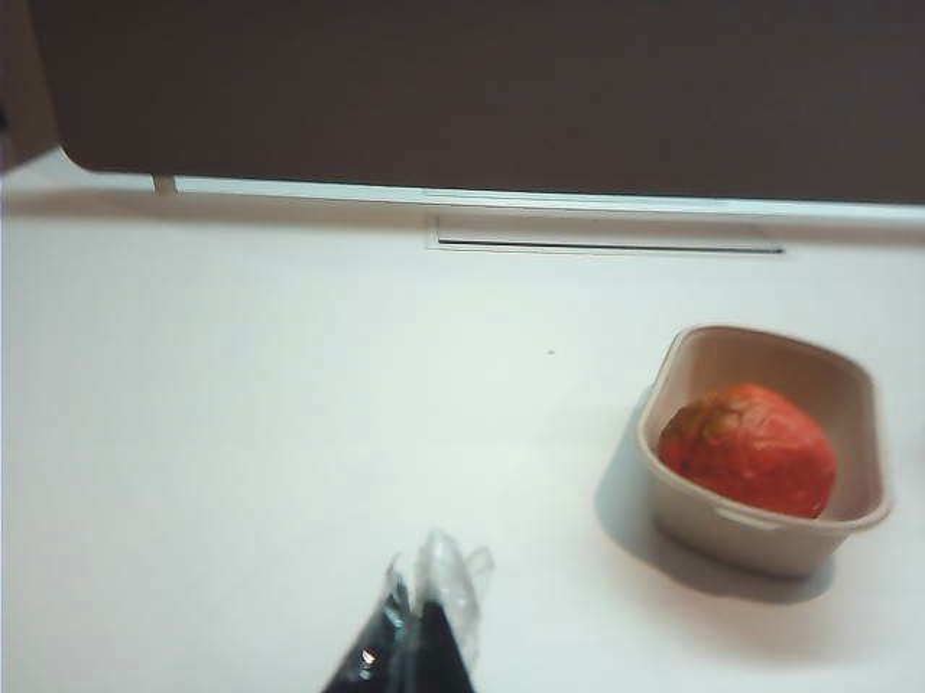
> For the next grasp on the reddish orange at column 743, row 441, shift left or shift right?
right
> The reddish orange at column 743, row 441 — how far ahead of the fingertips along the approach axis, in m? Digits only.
0.167
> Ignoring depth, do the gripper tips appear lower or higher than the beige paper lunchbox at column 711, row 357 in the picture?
lower
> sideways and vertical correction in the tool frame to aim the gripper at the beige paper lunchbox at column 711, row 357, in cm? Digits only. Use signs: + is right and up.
[16.0, -13.2]
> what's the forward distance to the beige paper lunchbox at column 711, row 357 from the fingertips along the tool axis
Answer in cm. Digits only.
30.7
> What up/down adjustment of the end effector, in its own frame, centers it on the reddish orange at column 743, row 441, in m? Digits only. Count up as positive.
-0.094
